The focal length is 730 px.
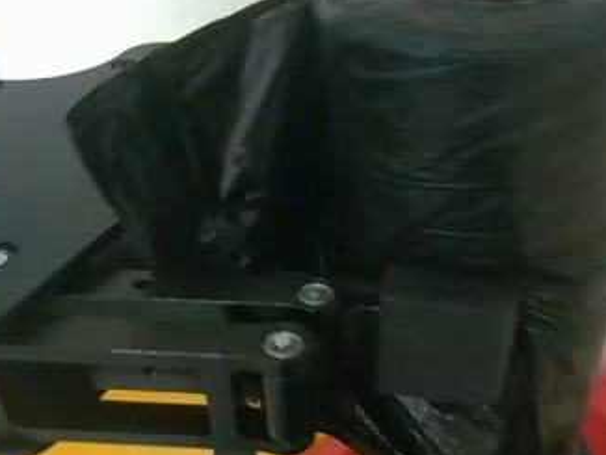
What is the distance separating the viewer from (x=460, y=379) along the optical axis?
0.102m

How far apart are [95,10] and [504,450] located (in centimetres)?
47.6

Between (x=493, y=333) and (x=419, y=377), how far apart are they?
14mm

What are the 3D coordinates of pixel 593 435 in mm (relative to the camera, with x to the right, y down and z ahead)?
(119, 85, 284)

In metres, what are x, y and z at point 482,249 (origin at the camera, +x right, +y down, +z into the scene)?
(0.024, 0.003, 0.097)

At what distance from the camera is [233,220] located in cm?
10.2

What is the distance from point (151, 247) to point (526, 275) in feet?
0.168

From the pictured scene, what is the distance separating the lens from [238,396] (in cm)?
9.7

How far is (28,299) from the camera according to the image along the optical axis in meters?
0.095

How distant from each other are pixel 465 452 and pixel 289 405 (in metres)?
0.034

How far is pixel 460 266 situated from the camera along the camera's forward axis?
0.099 meters

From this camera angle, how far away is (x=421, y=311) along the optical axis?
0.316ft

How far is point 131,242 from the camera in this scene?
102 millimetres

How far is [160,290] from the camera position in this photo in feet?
0.321

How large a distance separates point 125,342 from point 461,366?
0.045 meters

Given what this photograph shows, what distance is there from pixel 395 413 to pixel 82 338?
0.050 metres

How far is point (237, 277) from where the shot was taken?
3.91 inches

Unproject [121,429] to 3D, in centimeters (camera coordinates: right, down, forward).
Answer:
(-2.4, 2.7, 9.8)
